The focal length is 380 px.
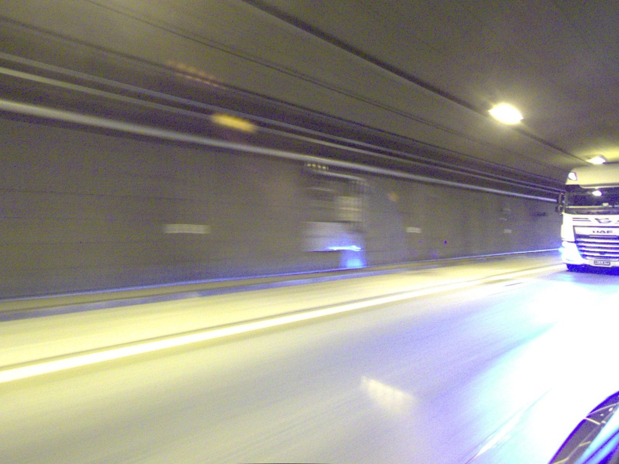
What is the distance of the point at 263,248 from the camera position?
1082 centimetres

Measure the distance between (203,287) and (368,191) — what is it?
7.61 meters

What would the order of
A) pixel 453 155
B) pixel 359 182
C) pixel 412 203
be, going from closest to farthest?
pixel 359 182 < pixel 412 203 < pixel 453 155

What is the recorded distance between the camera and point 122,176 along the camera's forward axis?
26.7 feet

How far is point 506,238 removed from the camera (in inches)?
894

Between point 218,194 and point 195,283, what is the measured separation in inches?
89.4

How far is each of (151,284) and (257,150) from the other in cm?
431

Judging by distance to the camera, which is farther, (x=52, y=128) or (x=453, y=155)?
(x=453, y=155)

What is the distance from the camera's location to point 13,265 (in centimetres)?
672

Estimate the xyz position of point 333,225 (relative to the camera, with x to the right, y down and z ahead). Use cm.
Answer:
(77, -21, 1280)

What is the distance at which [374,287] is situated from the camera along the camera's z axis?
9.70 meters

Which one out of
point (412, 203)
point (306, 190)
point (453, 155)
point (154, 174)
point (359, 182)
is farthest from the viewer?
point (453, 155)

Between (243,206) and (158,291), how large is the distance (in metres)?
3.34

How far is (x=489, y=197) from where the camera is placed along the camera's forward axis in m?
21.4

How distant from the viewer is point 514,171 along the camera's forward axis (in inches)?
915

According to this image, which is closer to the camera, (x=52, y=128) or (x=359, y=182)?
(x=52, y=128)

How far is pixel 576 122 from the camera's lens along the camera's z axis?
1350cm

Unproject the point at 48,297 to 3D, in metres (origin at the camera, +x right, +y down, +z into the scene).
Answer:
(-5.01, 1.21, 7.12)

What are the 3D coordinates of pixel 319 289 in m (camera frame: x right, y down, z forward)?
(0.24, 1.33, 9.34)

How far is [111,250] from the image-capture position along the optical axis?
26.1 ft

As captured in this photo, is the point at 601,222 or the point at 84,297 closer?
the point at 84,297

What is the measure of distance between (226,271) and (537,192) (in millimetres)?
22854

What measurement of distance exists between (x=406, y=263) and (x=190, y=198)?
8902mm
